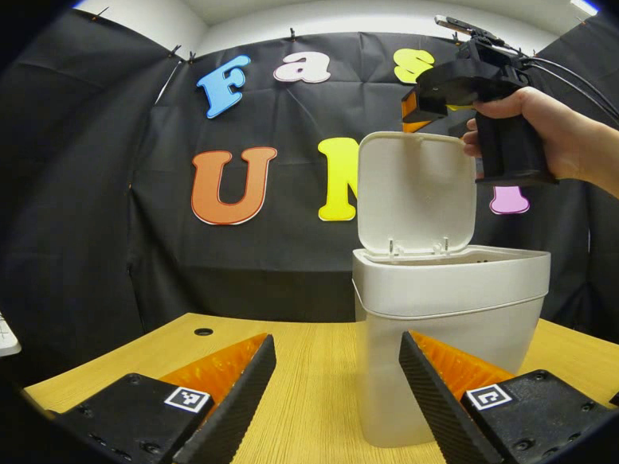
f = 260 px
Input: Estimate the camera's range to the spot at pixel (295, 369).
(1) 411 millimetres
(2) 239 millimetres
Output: 1
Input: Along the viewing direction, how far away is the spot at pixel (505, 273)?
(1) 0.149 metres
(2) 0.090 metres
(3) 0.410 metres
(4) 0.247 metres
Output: 1
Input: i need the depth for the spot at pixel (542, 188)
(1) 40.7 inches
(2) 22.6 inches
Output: 2
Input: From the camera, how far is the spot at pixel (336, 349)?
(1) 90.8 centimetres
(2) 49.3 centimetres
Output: 2
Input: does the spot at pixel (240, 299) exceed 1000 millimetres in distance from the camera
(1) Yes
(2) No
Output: 2
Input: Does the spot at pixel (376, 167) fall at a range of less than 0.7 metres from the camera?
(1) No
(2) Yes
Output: 2
